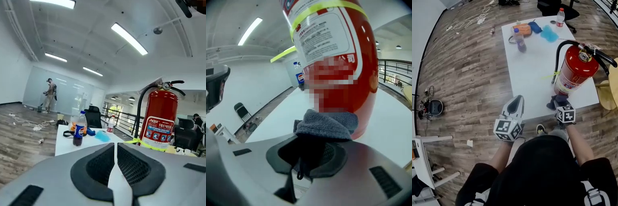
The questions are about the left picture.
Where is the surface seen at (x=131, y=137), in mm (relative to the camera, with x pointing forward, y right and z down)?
(2832, 1144, 1436)

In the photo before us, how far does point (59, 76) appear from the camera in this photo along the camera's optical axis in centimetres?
453.9

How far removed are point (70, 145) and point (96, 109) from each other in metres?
1.672

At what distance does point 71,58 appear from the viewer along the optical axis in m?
4.529

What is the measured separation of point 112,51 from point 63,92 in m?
3.698

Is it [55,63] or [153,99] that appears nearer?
[153,99]

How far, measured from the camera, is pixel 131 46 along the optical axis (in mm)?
2642

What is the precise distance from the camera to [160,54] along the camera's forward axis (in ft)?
7.461

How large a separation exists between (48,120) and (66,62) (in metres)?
3.844

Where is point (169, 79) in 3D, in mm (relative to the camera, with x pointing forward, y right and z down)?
(2073, 2369, -885)

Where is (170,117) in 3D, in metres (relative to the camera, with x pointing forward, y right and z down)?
(0.201, 0.237, 0.049)

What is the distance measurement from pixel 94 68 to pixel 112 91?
2.066 meters

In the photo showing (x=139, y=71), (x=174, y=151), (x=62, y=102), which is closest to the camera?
(x=174, y=151)

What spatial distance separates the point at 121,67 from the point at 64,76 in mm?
3698

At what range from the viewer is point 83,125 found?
0.484 metres

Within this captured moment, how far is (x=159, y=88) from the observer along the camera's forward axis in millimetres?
271

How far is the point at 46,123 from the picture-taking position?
7.935ft

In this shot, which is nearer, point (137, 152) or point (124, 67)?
point (137, 152)

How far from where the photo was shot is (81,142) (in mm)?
486

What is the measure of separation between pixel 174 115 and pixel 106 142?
1.825 feet

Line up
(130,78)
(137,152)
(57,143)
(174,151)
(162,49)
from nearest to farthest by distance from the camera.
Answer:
(137,152) < (57,143) < (174,151) < (162,49) < (130,78)

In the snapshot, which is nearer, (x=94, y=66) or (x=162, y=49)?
(x=162, y=49)

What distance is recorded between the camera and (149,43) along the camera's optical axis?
6.779 feet
